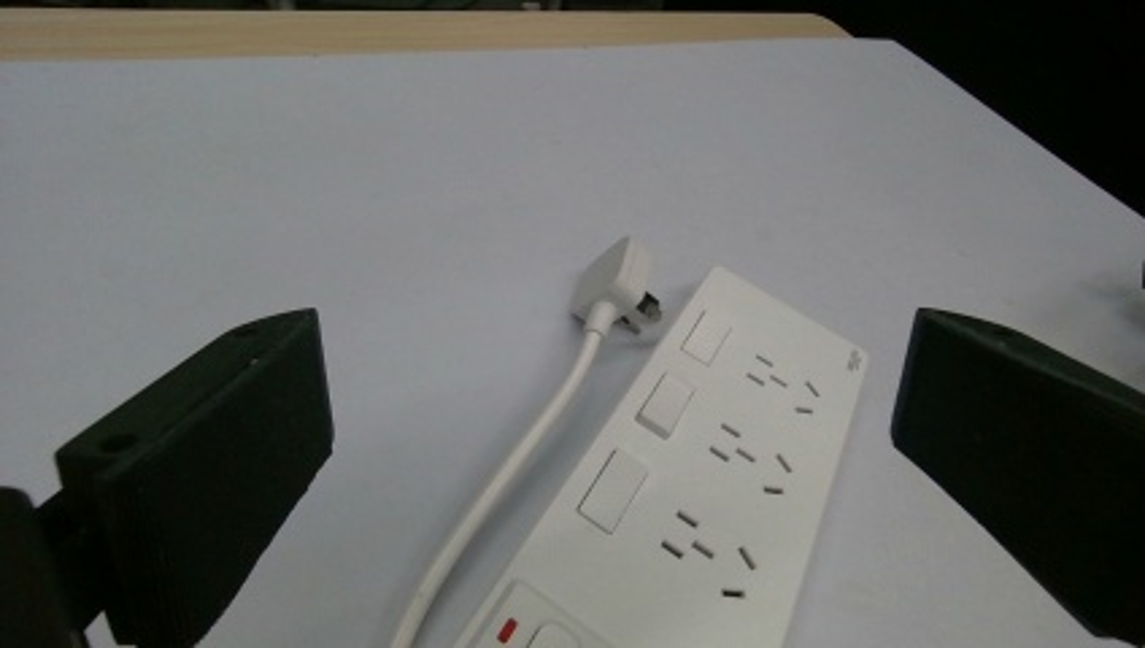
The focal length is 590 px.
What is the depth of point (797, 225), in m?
0.37
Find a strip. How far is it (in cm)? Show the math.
Location: (703, 487)
Opposite edges: (589, 450), (797, 592)
Size in the image = √((797 − 589)² + (592 − 450)²) = 252 px
Actual size ≈ 8.4 cm
Distance = focal length × actual size / size in the image = 590 × 8.4 / 252 = 19.7 cm
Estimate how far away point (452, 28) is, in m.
0.46
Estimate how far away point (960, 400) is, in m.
0.08
